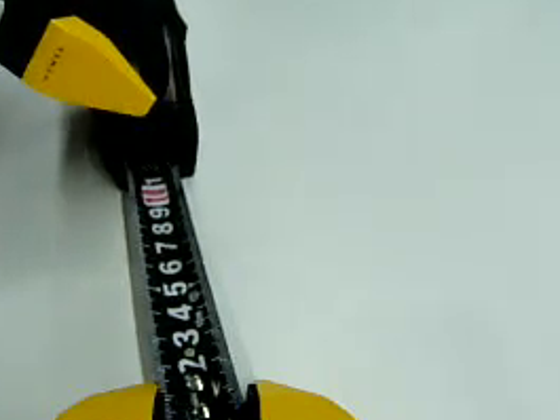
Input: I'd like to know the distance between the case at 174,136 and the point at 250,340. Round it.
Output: The actual distance between the case at 174,136 and the point at 250,340 is close to 10 cm.
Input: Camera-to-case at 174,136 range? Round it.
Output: The estimated depth of the case at 174,136 from the camera is 20 cm.
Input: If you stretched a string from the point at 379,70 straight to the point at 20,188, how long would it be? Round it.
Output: The point at 379,70 and the point at 20,188 sit about 24 cm from each other.
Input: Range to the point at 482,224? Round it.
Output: The camera is separated from the point at 482,224 by 19 cm.
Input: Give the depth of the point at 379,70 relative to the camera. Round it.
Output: From where the picture was taken, the point at 379,70 is about 30 cm away.
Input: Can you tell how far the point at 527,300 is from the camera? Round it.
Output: The depth of the point at 527,300 is 16 cm.
